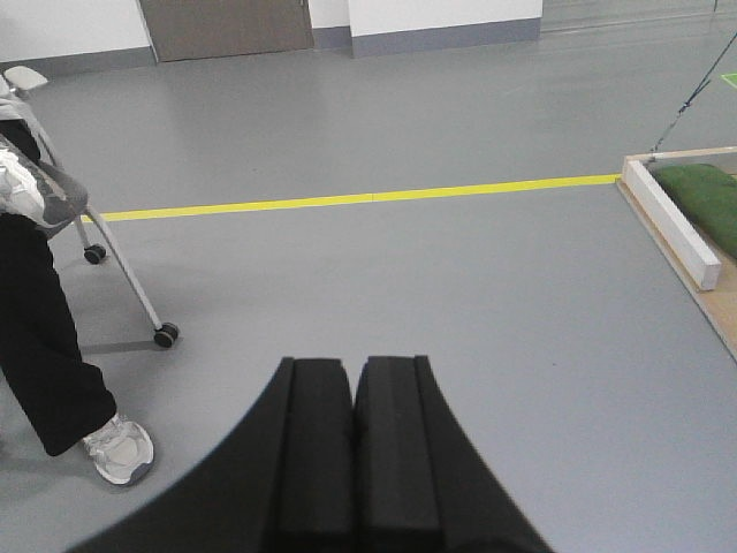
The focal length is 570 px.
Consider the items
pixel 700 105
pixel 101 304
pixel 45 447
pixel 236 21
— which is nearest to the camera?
pixel 45 447

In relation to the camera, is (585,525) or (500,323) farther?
(500,323)

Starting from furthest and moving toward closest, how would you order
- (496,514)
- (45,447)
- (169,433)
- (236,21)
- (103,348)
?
1. (236,21)
2. (103,348)
3. (169,433)
4. (45,447)
5. (496,514)

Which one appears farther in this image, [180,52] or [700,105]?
[180,52]

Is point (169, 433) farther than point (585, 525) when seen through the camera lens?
Yes

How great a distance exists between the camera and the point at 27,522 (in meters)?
1.084

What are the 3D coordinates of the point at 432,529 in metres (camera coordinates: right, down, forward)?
(0.011, 0.040, 0.083)

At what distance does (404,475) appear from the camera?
0.304 ft

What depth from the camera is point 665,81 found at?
2352mm

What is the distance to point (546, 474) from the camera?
40.88 inches

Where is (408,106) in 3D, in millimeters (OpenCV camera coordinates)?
(227, -616, 2448)

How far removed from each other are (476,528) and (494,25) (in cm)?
312.7

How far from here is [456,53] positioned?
2904 mm

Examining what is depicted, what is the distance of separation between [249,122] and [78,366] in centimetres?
163.9

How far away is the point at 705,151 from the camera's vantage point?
66.78 inches

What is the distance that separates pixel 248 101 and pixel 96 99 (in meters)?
0.883

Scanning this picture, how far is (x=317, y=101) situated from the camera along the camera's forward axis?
103.15 inches

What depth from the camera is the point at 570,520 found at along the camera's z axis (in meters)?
0.967

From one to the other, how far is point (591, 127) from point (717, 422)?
4.259ft

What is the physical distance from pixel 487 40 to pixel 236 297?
2.094 metres

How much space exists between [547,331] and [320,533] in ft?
4.320

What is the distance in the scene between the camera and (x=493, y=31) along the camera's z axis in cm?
291.5

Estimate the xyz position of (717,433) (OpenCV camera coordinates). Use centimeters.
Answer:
(66.9, 33.8, 106.1)
